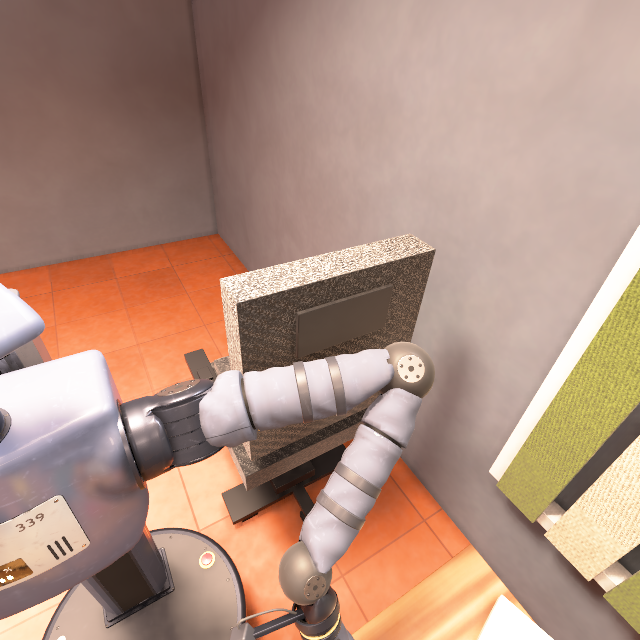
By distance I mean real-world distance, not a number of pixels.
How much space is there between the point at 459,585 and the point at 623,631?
69.9cm

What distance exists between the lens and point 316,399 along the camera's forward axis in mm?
542

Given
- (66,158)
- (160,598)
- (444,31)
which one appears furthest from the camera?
(66,158)

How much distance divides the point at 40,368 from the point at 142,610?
938 mm

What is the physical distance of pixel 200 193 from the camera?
3.165 metres

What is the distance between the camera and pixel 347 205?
1.589 meters

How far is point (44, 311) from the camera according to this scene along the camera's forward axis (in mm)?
2458

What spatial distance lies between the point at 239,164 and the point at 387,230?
151.4 centimetres

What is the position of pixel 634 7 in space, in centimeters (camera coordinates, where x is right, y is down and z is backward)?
(54.9, -54.6, -67.2)

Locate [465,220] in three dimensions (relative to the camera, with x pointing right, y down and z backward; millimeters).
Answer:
(417, -285, -1103)

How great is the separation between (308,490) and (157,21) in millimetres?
2889

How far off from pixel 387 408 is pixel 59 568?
485 mm

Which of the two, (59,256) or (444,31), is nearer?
(444,31)

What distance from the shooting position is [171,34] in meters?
2.494

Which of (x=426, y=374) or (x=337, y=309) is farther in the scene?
(x=337, y=309)

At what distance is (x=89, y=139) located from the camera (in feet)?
8.475

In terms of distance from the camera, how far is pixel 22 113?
234.2 cm

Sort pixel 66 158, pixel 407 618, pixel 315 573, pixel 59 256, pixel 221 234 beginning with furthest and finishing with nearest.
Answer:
pixel 221 234, pixel 59 256, pixel 66 158, pixel 407 618, pixel 315 573

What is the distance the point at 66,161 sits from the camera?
258.6 cm

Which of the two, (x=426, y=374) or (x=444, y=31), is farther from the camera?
(x=444, y=31)

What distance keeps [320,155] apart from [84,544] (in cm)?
155.9

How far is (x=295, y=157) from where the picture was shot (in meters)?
1.852

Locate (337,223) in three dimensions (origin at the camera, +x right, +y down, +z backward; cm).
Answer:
(7.7, -42.5, -169.3)
